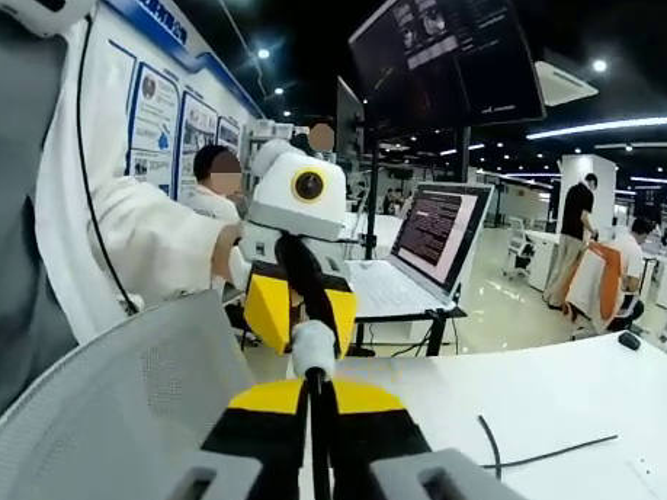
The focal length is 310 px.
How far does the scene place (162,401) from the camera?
0.232 metres

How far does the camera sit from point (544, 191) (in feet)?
15.252

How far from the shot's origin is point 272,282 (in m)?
0.181

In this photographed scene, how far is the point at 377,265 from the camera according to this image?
0.813 m

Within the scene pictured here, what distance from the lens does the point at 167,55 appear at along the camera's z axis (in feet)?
6.180

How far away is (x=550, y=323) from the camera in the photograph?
2.426 meters

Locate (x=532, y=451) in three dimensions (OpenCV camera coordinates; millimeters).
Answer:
(317, 317, 326)

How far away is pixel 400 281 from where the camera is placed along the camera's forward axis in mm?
689

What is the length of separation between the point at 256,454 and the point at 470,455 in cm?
44.0

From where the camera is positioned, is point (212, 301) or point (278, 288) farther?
point (212, 301)

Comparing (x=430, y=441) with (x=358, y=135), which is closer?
(x=430, y=441)

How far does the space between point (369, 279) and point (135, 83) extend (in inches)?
82.63

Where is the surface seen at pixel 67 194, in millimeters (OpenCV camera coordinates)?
(-238, -49, 194)

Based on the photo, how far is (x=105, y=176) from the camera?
0.271 meters

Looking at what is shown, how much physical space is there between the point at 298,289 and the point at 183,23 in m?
3.010

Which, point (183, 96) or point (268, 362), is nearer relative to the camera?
point (268, 362)

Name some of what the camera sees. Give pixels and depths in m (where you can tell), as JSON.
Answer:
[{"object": "gland", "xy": [311, 348], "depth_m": 0.127}, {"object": "laptop", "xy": [432, 236], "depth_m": 0.672}, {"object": "cable", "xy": [321, 476]}]

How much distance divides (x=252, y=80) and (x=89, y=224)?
420.1 centimetres
